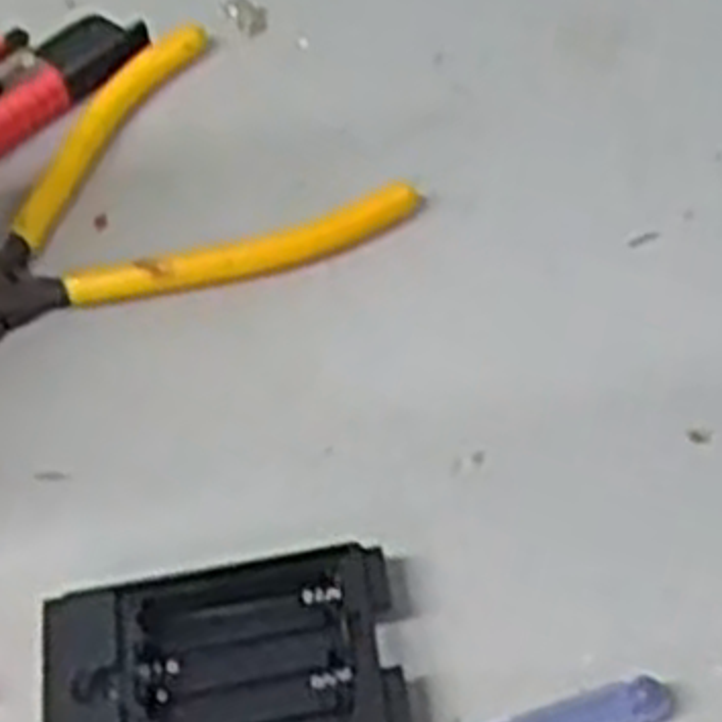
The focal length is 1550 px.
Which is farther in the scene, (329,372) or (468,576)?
(329,372)

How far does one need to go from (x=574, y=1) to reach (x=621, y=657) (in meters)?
0.252

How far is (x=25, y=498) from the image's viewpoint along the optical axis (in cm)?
42.0

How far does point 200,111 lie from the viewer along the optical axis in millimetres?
511

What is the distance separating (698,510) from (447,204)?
5.25 inches

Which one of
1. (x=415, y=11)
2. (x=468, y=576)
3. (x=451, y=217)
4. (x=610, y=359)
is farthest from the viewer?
(x=415, y=11)

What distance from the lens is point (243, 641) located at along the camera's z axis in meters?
0.375

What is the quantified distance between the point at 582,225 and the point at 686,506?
0.348 ft

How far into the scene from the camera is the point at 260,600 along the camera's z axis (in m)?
0.381

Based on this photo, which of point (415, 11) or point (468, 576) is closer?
point (468, 576)

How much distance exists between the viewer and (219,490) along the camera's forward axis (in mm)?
418

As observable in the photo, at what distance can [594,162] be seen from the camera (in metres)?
0.480

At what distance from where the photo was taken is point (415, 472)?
415 mm

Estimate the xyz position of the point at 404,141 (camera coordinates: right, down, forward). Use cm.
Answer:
(1.4, -7.0, 49.6)

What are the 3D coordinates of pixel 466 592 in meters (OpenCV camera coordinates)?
(0.026, 0.058, 0.384)

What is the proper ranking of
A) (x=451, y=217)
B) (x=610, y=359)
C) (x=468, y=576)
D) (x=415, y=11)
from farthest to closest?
(x=415, y=11) > (x=451, y=217) > (x=610, y=359) > (x=468, y=576)

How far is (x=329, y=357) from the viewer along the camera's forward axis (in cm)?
44.0

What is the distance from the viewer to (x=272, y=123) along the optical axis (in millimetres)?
510

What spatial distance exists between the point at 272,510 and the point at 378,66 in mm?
179

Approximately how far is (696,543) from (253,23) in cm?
25.3

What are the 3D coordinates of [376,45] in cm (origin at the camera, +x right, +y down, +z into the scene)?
(0.5, -10.7, 52.7)

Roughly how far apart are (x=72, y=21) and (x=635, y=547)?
0.953 ft
